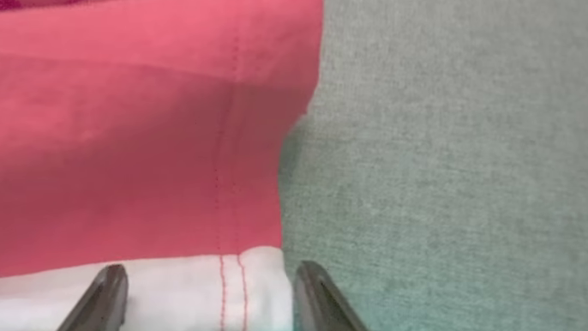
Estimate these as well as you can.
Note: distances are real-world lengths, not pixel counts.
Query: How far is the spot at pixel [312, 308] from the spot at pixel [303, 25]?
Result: The segment joining the spot at pixel [312, 308] and the spot at pixel [303, 25] has a length of 6.2 cm.
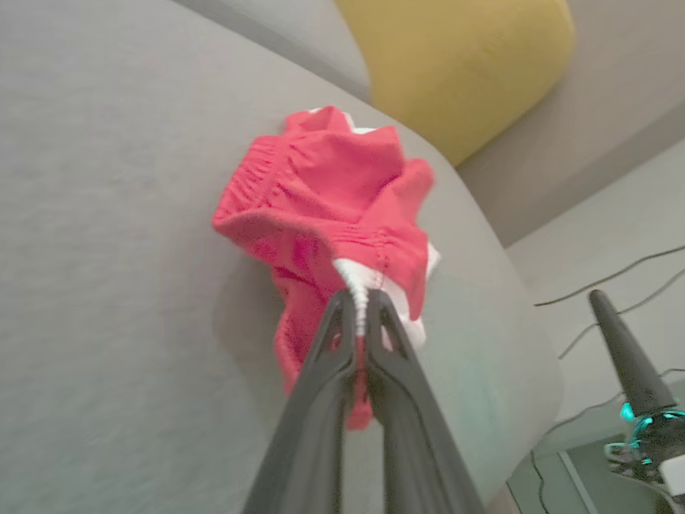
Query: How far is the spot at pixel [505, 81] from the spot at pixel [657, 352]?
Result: The segment joining the spot at pixel [505, 81] and the spot at pixel [657, 352] has a length of 72.3 cm.
